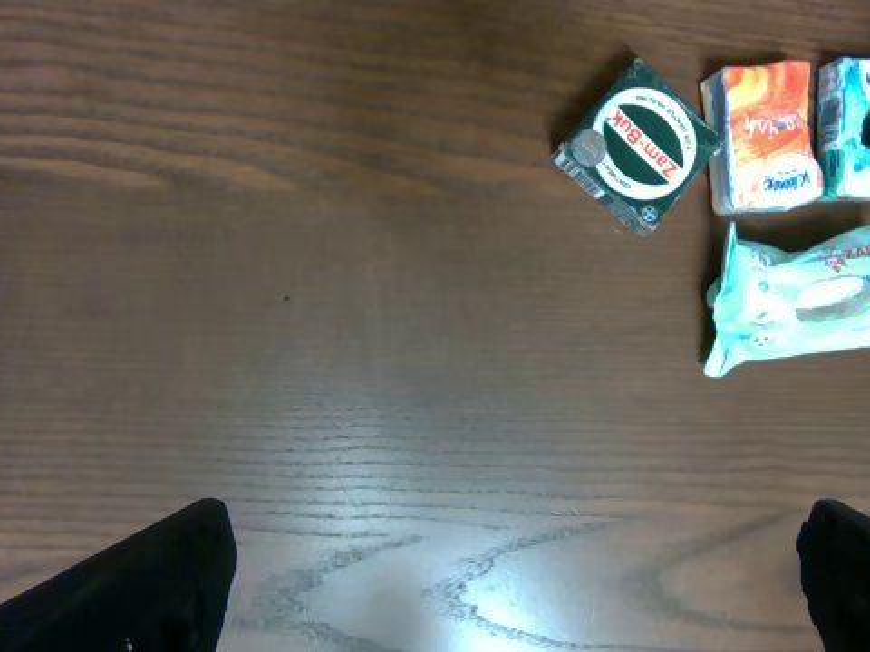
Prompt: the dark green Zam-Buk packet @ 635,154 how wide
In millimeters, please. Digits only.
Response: 62

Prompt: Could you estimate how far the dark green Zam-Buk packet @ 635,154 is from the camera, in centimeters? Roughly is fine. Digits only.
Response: 30

